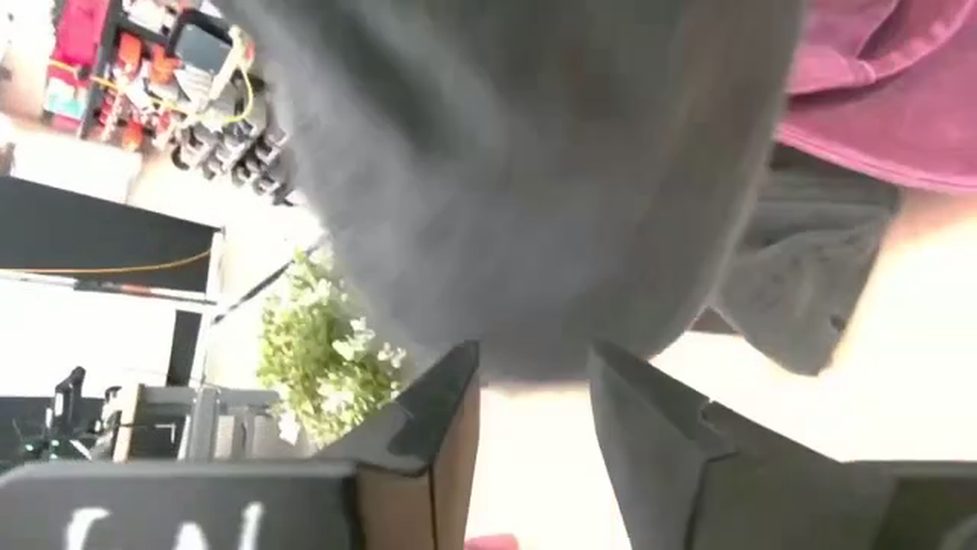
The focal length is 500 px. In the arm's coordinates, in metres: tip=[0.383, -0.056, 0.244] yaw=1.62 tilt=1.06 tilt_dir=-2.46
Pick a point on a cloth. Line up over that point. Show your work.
Cloth: pixel (796, 280)
Going straight down, the gripper lands at: (848, 445)
Offset right in the picture ~ 0.007 m (measured parallel to the ground, though from here the point appears left of the landing spot)
Offset up in the picture ~ 0.082 m
Picture right, in the arm's axes = (cos(yaw), sin(yaw)) = (cos(1.62), sin(1.62)) = (-0.049, 0.999)
Picture up, in the arm's axes = (-sin(yaw), cos(yaw)) = (-0.999, -0.049)
Move = offset right * picture right + offset up * picture up = 0.007 * (-0.049, 0.999) + 0.082 * (-0.999, -0.049) = (-0.082, 0.003) m
Goal = tip + move = (0.383, -0.056) + (-0.082, 0.003) = (0.301, -0.053) m
Distance to move = sqrt((-0.082)**2 + 0.003**2) = 0.082 m
Lined up to begin with (within 0.02 m)? 0.082 >= 0.02, so no
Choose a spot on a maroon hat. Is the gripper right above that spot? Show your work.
Maroon hat: pixel (880, 116)
Going straight down, the gripper lands at: (848, 445)
Offset right in the picture ~ 0.066 m
Offset up in the picture ~ 0.150 m
Picture right, in the arm's axes = (cos(yaw), sin(yaw)) = (cos(1.62), sin(1.62)) = (-0.049, 0.999)
Picture up, in the arm's axes = (-sin(yaw), cos(yaw)) = (-0.999, -0.049)
Move = offset right * picture right + offset up * picture up = 0.066 * (-0.049, 0.999) + 0.150 * (-0.999, -0.049) = (-0.153, 0.059) m
Goal = tip + move = (0.383, -0.056) + (-0.153, 0.059) = (0.230, 0.003) m
Distance to move = sqrt((-0.153)**2 + 0.059**2) = 0.164 m
Lined up (within 0.02 m)? 0.164 >= 0.02, so no
